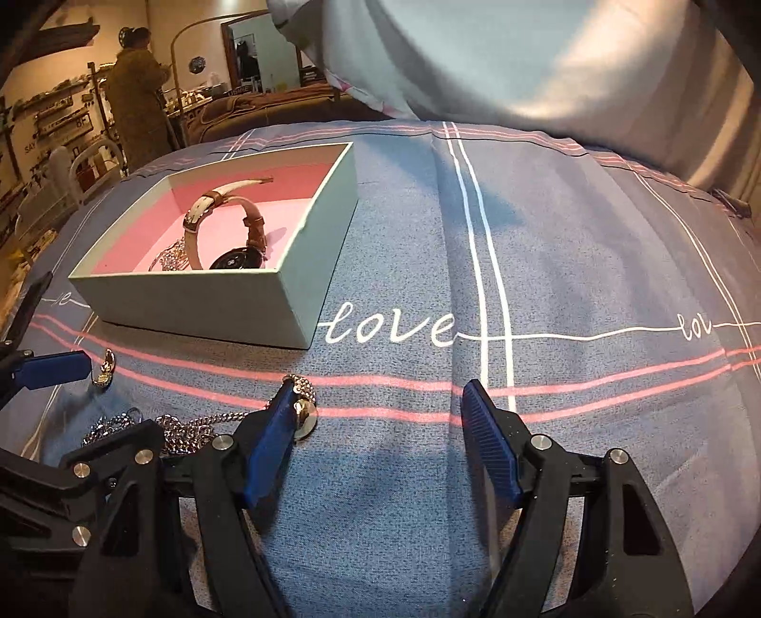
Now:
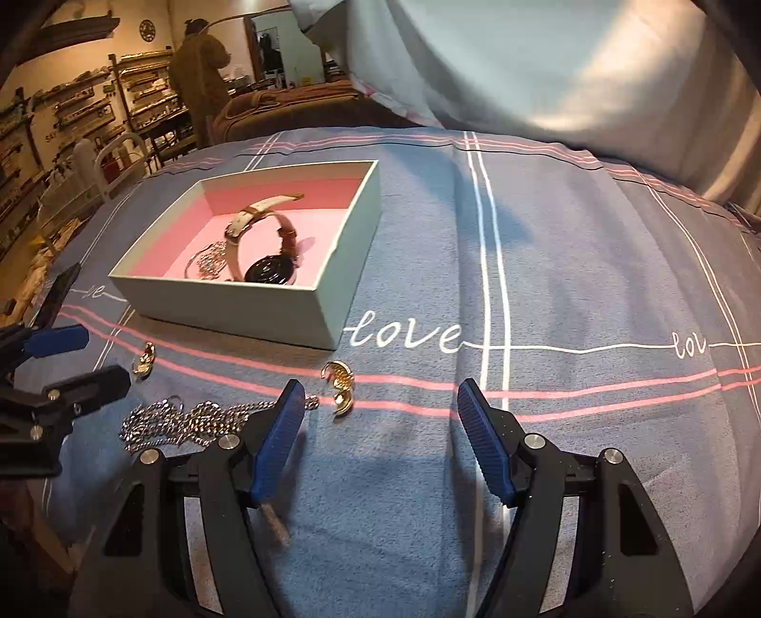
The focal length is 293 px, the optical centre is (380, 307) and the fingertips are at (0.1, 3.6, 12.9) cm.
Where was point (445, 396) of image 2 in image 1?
[442, 398]
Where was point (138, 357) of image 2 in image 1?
[99, 366]
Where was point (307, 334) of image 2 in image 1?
[274, 330]
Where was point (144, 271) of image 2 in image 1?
[105, 269]
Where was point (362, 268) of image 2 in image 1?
[338, 256]
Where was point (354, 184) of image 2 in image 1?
[326, 167]
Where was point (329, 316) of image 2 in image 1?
[297, 306]
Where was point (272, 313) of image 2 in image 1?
[235, 306]
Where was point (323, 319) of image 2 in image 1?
[289, 308]
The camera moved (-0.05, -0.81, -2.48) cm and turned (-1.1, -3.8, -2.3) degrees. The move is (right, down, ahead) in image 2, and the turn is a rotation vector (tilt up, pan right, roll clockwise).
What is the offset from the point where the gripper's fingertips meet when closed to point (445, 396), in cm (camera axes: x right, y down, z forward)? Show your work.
Same point in image 1: (442, 398)
Lens distortion: too large to triangulate
Estimated depth ≈ 14.3 cm
Right of the camera ≈ 3.4 cm
Down from the camera ≈ 4.6 cm
From the fingertips = (right, down, depth) - fingertips = (3.4, 4.6, 14.3) - (0.1, 3.6, 12.9) = (3.3, 1.0, 1.4) cm
Between the fingers? maybe
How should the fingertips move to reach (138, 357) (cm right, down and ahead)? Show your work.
Same point in image 1: (99, 366)
Lens distortion: too large to triangulate
Estimated depth ≈ 16.9 cm
Right of the camera ≈ -19.0 cm
Down from the camera ≈ 3.9 cm
From the fingertips = (right, down, depth) - fingertips = (-19.0, 3.9, 16.9) - (0.1, 3.6, 12.9) = (-19.1, 0.3, 4.0) cm
Between the fingers? no
